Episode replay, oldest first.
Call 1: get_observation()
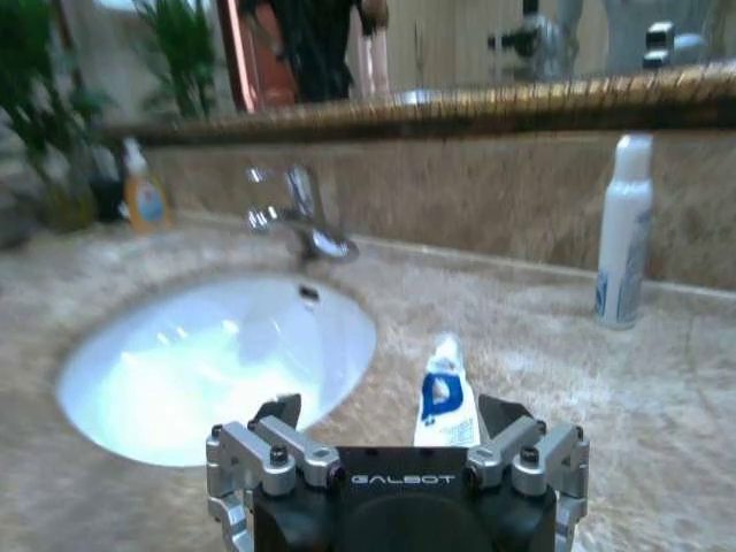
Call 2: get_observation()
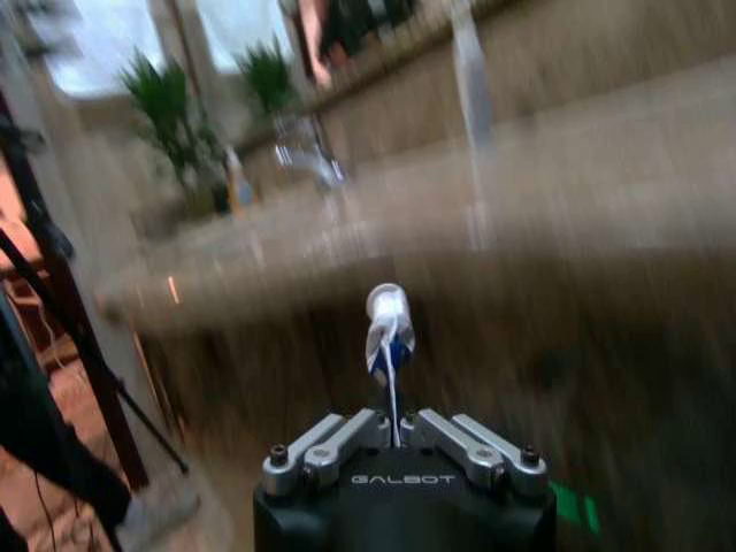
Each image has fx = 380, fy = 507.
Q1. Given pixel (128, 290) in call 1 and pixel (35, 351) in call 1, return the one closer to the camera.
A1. pixel (35, 351) in call 1

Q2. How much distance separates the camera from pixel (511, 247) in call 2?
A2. 23.3 cm

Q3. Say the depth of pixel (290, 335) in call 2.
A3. 37.4 cm

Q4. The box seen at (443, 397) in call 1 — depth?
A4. 29.8 cm

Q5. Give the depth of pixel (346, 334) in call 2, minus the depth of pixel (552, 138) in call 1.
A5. -10.9 cm

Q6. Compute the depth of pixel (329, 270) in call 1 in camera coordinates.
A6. 59.3 cm

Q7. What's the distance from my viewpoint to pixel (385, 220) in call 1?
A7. 62.5 cm

